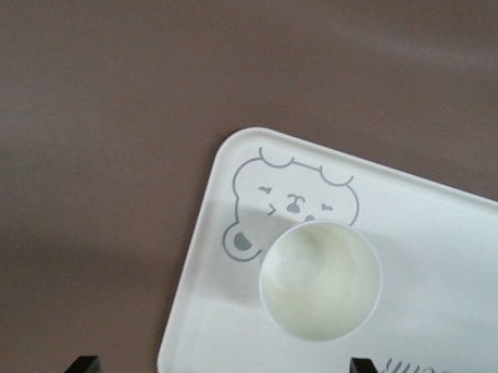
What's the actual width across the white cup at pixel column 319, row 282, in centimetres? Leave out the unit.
10.0
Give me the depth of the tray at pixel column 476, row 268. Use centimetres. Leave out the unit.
34.9
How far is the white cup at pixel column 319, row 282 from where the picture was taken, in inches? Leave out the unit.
13.4
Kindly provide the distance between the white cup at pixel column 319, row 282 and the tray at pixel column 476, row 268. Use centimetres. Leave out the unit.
13.4
